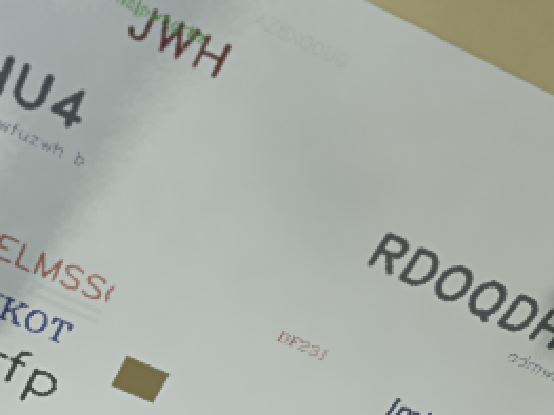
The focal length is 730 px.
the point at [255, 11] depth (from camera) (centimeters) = 11.2
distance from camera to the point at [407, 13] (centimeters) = 11.3
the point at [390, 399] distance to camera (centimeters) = 14.5
